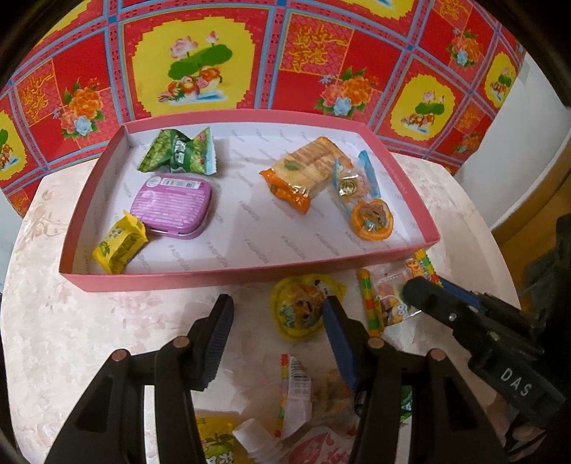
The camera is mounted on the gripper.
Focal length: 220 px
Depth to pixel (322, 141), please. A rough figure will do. approx. 0.20 metres
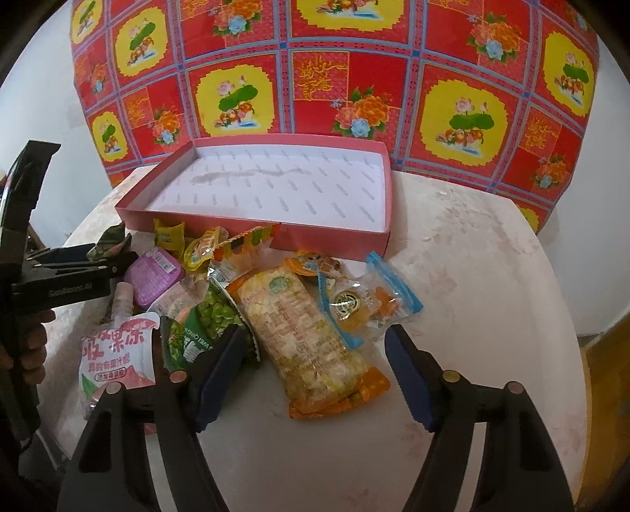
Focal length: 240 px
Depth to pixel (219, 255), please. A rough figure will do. approx. 0.13 metres
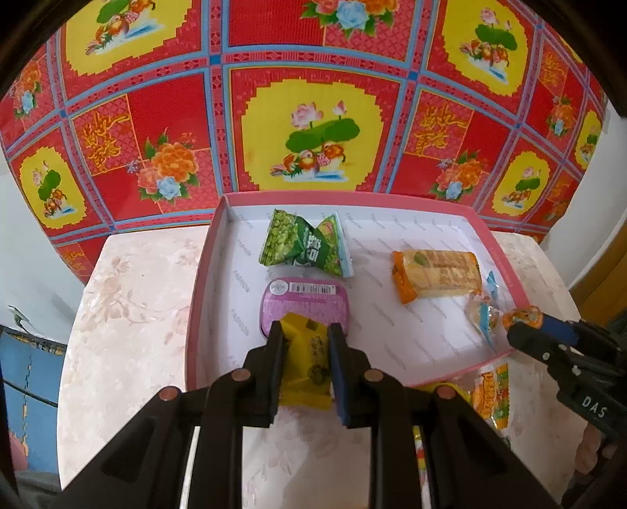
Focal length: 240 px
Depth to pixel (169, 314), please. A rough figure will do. approx. 0.16 metres
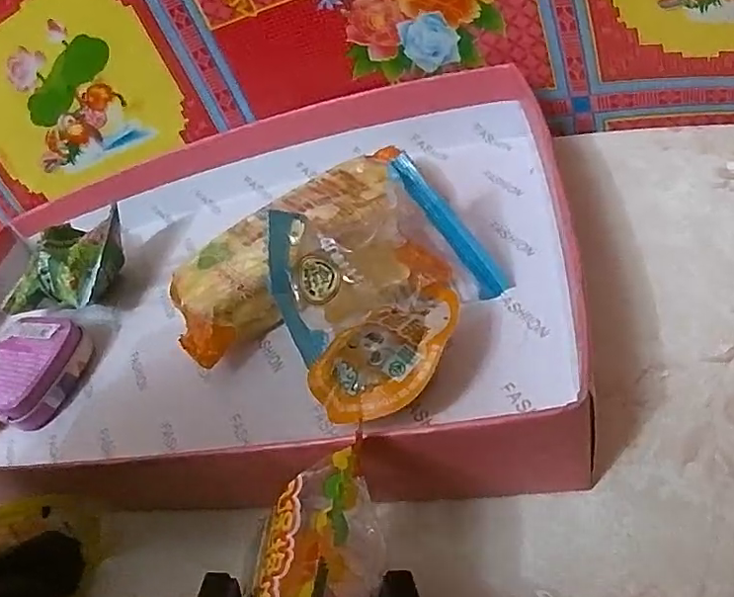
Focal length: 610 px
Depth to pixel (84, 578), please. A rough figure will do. approx. 0.15 metres
